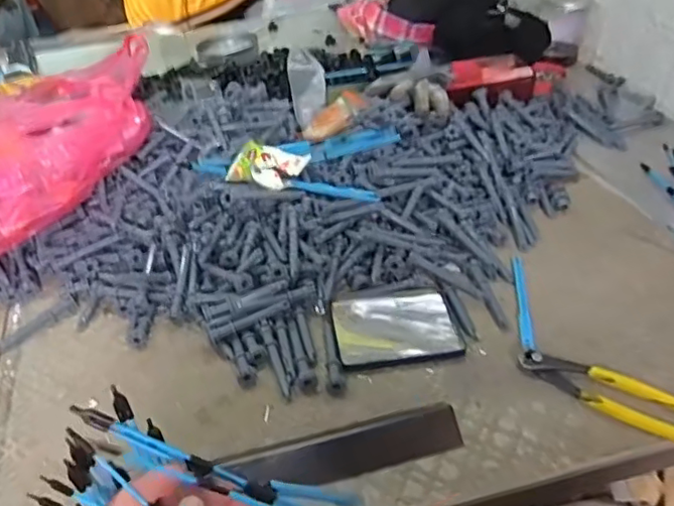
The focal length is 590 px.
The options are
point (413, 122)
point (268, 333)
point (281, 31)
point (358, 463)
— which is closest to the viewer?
point (358, 463)

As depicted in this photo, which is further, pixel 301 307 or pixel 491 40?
pixel 491 40

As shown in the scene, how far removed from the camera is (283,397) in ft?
1.862

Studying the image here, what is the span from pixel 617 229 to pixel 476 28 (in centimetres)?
47.5

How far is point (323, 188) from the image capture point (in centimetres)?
75.0

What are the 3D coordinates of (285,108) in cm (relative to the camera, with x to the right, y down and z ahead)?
(-8.2, -22.6, 91.4)

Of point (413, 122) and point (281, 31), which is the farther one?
point (281, 31)

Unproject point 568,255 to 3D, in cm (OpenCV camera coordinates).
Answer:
(26.8, 0.3, 71.4)

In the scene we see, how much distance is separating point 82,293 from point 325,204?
1.026ft

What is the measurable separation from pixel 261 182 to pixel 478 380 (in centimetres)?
34.6

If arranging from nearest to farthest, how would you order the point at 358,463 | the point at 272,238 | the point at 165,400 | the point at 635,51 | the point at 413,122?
1. the point at 358,463
2. the point at 165,400
3. the point at 272,238
4. the point at 413,122
5. the point at 635,51

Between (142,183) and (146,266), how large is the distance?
146 mm

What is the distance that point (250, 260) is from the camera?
0.676 m

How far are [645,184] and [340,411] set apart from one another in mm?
538

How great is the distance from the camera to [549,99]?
0.999 metres

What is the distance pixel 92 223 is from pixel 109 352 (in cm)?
18.7

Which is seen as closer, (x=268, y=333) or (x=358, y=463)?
(x=358, y=463)

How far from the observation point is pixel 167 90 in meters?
0.974

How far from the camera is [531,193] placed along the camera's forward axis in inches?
31.15

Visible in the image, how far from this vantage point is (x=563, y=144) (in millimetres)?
878

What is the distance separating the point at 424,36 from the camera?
1.128 meters

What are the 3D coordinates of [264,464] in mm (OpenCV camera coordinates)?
(-62, 178, 491)

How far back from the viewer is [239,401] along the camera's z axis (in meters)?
0.565
